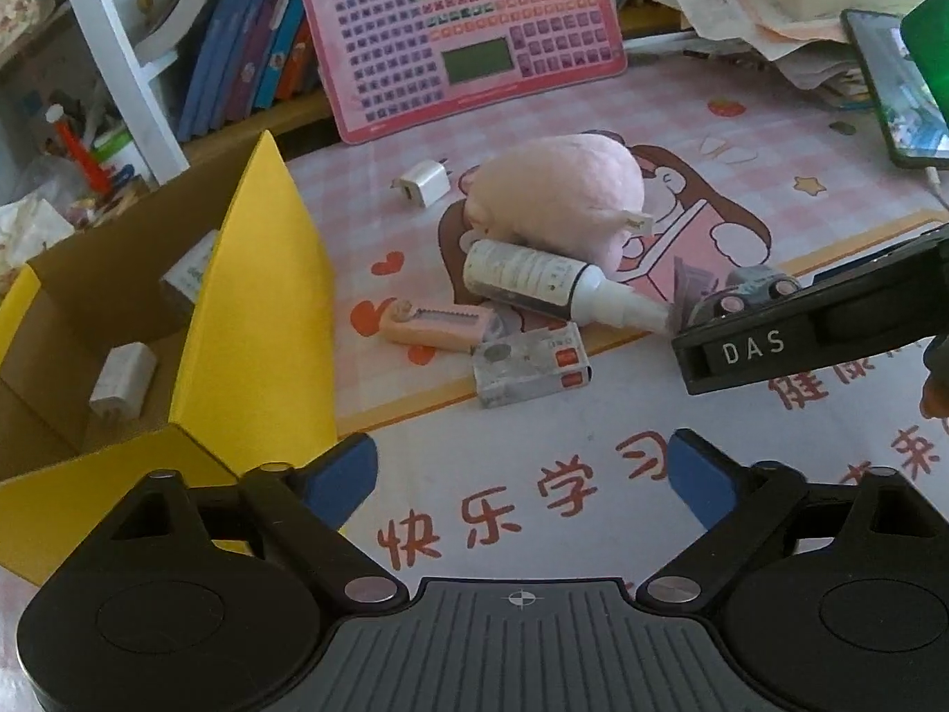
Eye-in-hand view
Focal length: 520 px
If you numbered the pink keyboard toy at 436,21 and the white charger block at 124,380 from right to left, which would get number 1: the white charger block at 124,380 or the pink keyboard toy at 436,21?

the pink keyboard toy

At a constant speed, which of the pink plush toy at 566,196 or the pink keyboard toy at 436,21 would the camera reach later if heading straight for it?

the pink keyboard toy

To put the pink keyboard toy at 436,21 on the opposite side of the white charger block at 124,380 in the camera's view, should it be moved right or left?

left

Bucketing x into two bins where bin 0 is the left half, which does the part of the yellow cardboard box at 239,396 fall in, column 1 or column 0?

column 0

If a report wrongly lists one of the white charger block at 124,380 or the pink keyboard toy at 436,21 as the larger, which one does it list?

the white charger block

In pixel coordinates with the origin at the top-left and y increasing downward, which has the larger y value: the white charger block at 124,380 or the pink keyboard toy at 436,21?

the white charger block

